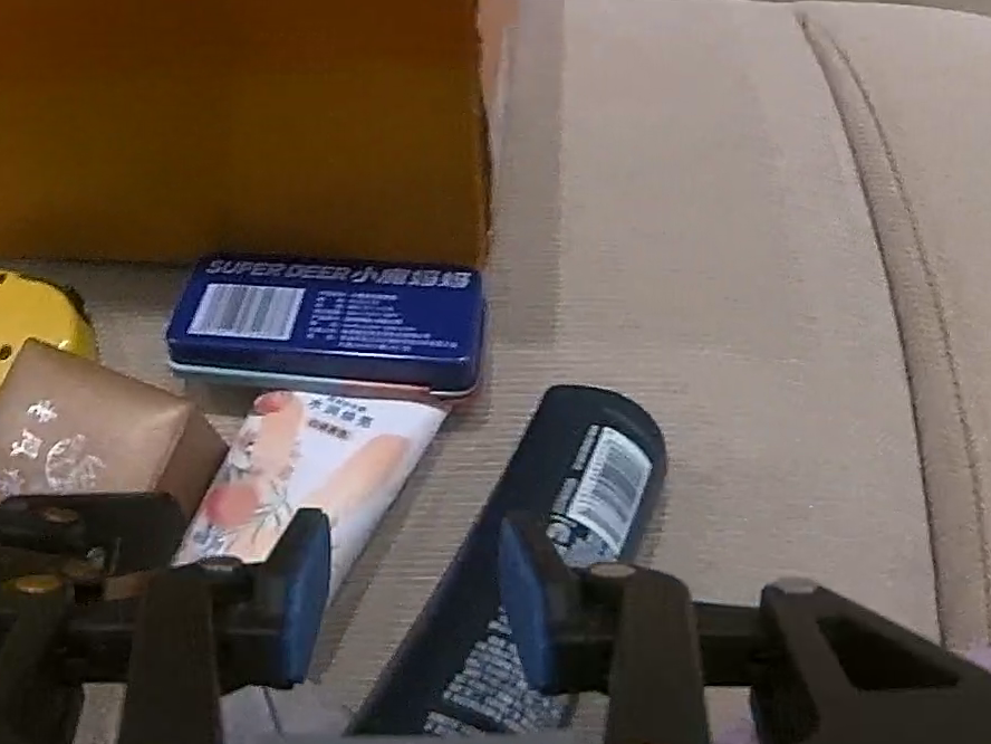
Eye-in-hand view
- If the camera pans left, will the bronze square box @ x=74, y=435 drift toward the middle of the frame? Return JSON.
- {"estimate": "yes"}
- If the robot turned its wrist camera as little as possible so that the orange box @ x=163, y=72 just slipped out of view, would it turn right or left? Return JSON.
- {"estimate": "right"}
